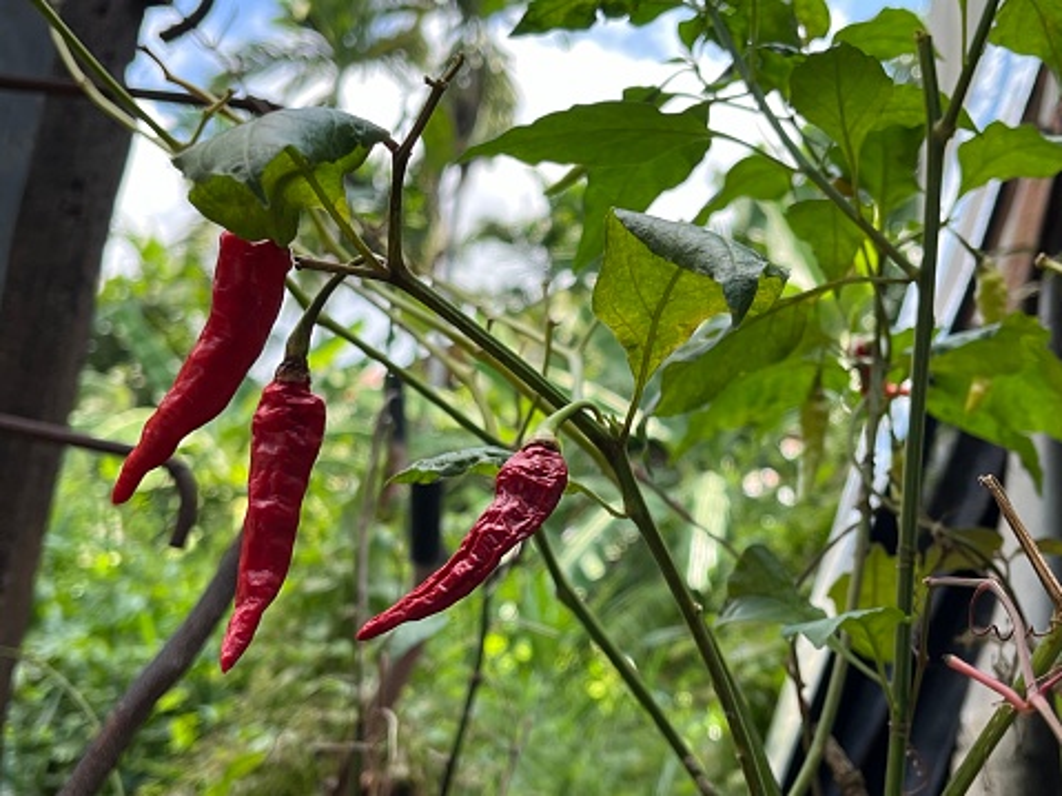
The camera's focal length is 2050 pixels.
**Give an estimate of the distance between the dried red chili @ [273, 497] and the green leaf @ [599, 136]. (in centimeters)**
roughly 10.5 centimeters

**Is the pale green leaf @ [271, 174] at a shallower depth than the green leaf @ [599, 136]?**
yes

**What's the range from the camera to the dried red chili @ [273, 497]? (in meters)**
Approximately 0.363 meters.

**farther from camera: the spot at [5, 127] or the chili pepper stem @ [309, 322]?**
My answer is the spot at [5, 127].

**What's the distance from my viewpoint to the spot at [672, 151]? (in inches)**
Close to 16.9 inches.

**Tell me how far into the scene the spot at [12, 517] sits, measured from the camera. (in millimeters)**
It's 516 millimeters away.

